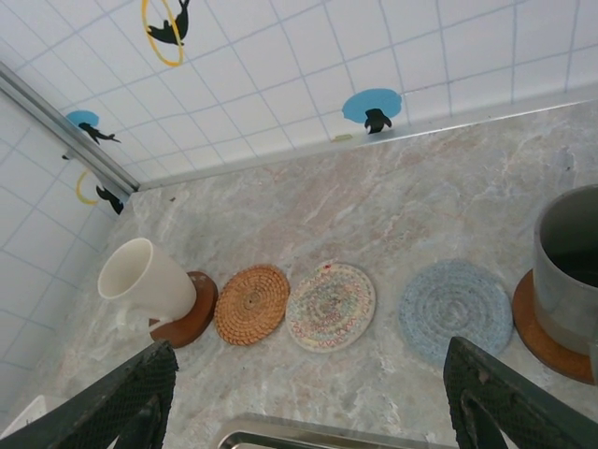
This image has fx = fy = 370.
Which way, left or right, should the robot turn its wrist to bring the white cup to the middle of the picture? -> Left
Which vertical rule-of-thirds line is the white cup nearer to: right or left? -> Left
